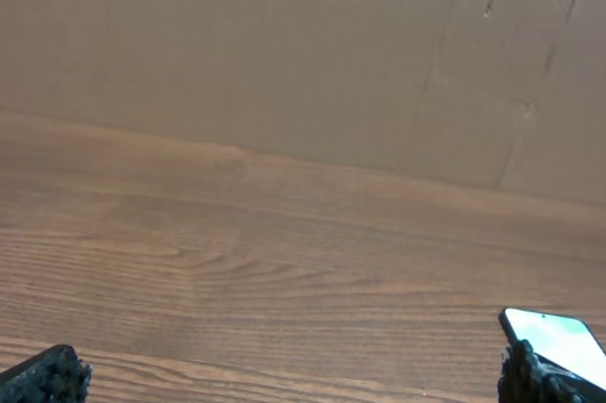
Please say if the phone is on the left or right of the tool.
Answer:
right
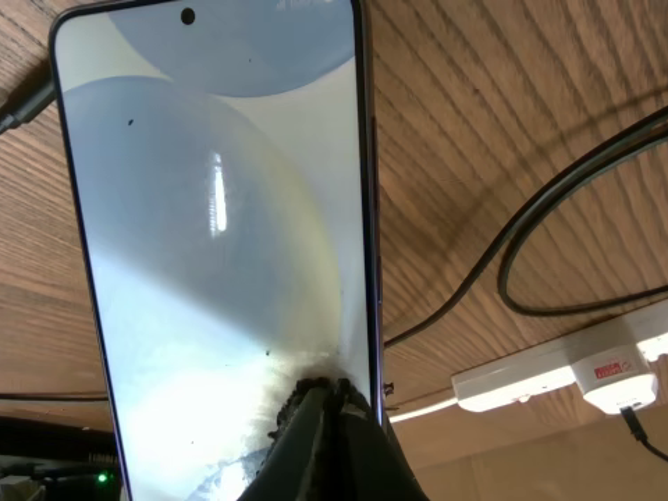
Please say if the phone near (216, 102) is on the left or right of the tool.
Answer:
left
